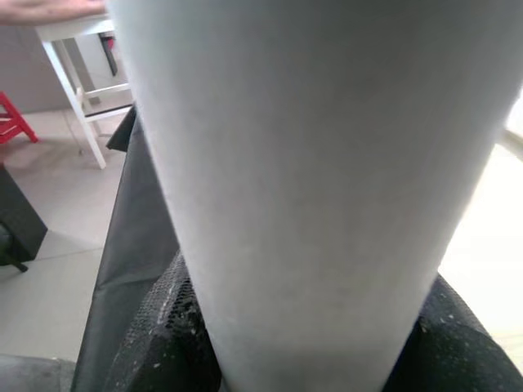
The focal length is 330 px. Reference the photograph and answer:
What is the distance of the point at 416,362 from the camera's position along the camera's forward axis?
59mm

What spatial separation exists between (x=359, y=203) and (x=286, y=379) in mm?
34

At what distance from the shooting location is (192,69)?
0.144ft

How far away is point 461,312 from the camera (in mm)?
63

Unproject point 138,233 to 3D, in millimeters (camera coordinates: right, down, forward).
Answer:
(-100, 30, 258)

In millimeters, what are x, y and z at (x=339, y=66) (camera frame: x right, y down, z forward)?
(9, -17, 42)

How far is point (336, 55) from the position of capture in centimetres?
4.2

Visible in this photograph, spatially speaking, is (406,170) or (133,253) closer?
(406,170)

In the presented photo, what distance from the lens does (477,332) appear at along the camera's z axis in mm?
60

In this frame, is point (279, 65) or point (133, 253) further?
point (133, 253)

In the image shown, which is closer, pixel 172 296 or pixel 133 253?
pixel 172 296

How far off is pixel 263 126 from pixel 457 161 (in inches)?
1.12

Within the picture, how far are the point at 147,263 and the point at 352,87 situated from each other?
0.735 ft

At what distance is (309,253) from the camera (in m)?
0.05

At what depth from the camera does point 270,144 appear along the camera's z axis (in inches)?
1.84

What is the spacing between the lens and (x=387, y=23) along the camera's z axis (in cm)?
4.0
